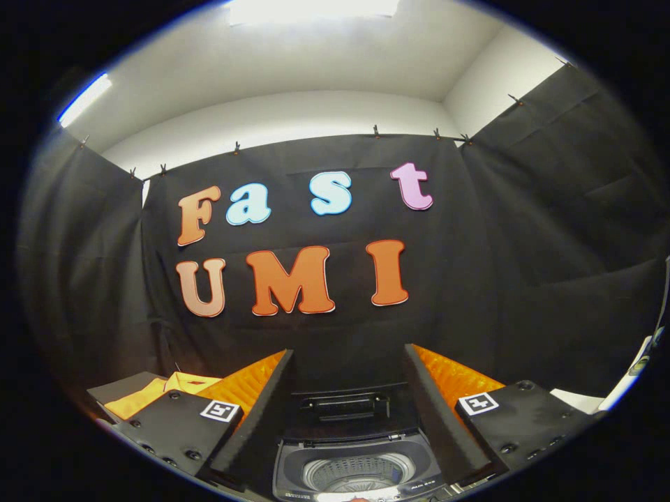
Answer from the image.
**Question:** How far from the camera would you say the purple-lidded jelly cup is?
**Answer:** I don't see the purple-lidded jelly cup anywhere in the frame.

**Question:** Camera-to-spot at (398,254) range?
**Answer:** Roughly 993 millimetres.

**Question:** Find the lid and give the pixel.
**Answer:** (345,408)

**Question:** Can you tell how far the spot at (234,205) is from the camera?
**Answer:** It's about 1044 millimetres away.

